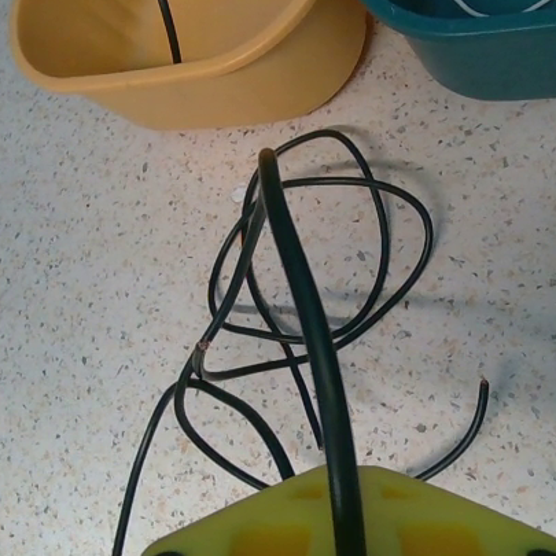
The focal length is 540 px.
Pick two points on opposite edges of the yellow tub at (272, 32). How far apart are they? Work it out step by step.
Real size ~ 15.7 cm
Edges: (11, 44), (363, 44)
Size in the image = 363 - 11 = 352 px
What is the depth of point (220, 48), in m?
0.276
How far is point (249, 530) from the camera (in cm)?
7.0
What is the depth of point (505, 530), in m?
0.068
